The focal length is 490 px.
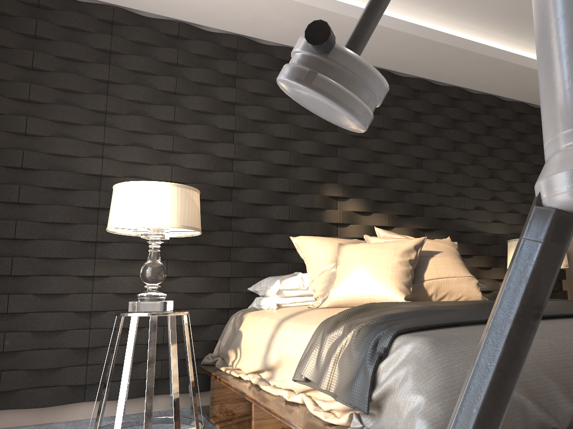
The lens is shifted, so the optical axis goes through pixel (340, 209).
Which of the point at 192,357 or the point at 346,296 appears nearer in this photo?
the point at 346,296

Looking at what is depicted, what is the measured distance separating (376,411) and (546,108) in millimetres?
1418

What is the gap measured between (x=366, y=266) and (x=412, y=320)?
88 cm

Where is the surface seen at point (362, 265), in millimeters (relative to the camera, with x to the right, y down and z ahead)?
(114, 285, 2528)

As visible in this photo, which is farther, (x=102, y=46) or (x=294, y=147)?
(x=294, y=147)

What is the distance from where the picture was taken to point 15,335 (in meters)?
2.61

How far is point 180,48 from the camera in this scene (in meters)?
3.31

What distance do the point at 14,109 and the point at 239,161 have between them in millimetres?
1313

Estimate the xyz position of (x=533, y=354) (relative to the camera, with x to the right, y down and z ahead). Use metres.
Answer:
(0.56, 0.42, 1.43)

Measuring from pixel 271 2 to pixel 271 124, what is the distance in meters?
0.81

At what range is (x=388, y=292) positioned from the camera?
7.89 ft

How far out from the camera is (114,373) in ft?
9.26

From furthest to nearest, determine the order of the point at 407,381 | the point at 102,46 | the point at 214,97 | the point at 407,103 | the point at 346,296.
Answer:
the point at 407,103 > the point at 214,97 > the point at 102,46 > the point at 346,296 > the point at 407,381

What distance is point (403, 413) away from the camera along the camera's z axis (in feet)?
4.22

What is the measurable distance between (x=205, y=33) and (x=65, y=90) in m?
0.99

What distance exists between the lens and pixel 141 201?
2.37 meters

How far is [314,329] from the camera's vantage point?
2.05 meters

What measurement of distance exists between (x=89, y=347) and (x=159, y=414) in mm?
555

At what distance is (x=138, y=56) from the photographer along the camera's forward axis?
3.13 meters

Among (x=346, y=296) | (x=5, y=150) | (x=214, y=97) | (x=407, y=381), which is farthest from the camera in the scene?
(x=214, y=97)

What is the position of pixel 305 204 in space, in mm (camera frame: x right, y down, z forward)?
(-253, -35, 3522)

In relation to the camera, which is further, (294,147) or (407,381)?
(294,147)

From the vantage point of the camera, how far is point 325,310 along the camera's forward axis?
7.94 feet
